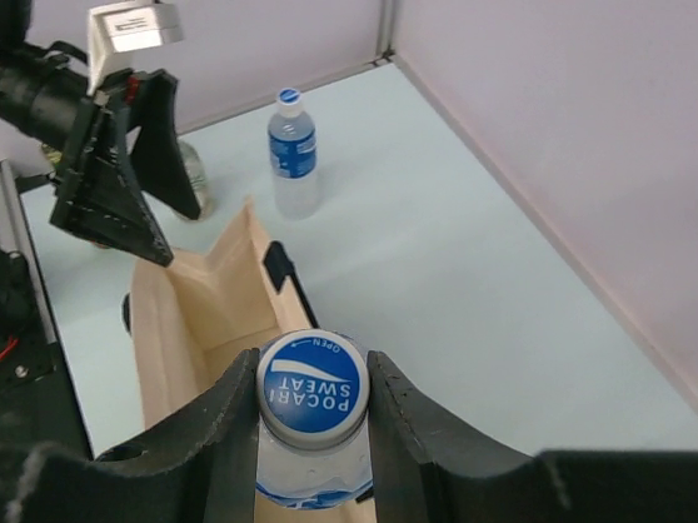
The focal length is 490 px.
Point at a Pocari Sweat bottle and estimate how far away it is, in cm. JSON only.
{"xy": [313, 387], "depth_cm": 11.9}
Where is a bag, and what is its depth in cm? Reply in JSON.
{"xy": [203, 309], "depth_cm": 52.6}
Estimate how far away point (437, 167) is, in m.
0.81
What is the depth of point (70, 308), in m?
0.69
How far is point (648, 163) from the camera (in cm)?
56.7
